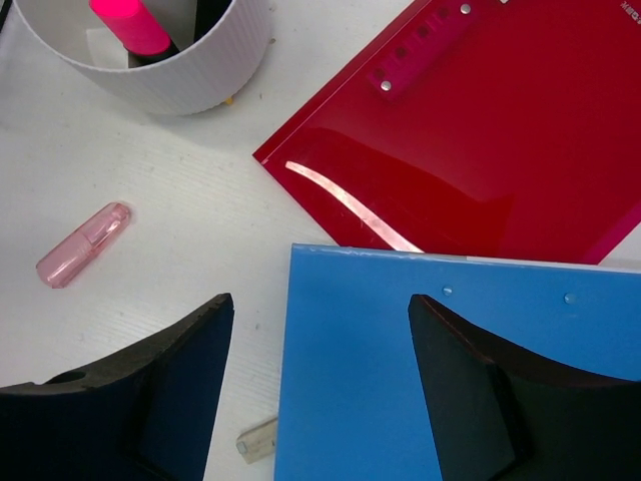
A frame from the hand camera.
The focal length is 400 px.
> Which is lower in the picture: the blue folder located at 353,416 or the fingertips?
the blue folder located at 353,416
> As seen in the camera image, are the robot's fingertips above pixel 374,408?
yes
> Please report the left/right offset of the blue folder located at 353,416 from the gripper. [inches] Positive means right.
0.9
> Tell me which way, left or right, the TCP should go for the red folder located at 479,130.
right
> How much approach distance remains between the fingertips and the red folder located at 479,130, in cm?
18.4
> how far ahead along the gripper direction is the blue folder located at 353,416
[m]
0.012
